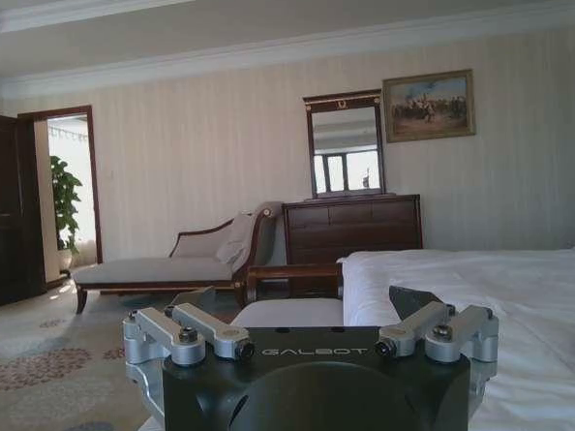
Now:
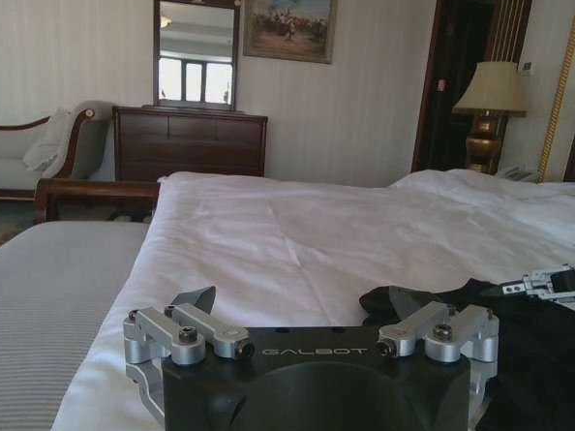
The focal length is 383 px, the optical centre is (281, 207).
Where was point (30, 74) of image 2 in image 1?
[218, 188]
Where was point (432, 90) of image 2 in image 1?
out of view
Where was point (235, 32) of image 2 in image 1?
[378, 125]
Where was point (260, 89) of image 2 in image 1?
[407, 170]
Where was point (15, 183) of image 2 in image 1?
[214, 275]
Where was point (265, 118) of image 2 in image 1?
[417, 196]
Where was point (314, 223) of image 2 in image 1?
[505, 283]
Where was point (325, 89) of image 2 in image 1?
[474, 159]
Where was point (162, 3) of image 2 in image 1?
[313, 114]
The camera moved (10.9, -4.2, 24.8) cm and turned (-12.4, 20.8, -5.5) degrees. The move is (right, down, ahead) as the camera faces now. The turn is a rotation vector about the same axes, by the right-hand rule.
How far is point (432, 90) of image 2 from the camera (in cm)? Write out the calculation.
Same point in image 1: out of view, so can't triangulate
Depth ≈ 356.1 cm
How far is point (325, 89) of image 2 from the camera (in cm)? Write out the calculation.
Same point in image 1: (474, 159)
Lens distortion: small
With the camera's turn undone = (474, 159) rotated by (12.4, -20.8, 5.5) degrees = (332, 92)
Disparity in x = 332 − 325 = 7 px, too small to triangulate
Depth ≈ 352.6 cm
